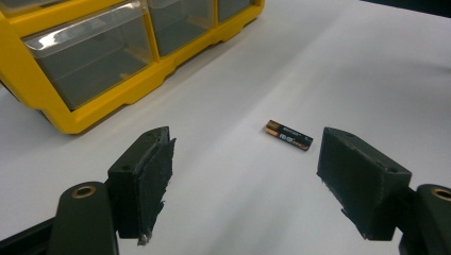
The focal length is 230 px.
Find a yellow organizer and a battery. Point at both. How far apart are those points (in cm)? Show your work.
Yellow organizer: at (92, 52), depth ≈ 22.4 cm
Battery: at (276, 130), depth ≈ 24.6 cm
Gap across the image ≈ 19.9 cm
Depth gap = 24.6 - 22.4 = 2.2 cm
Distance = √(gap across the image² + depth gap²) = √(19.9² + 2.2²) = 20.0 cm
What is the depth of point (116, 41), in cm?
24.0
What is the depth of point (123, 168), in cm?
6.8
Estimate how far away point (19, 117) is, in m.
0.265
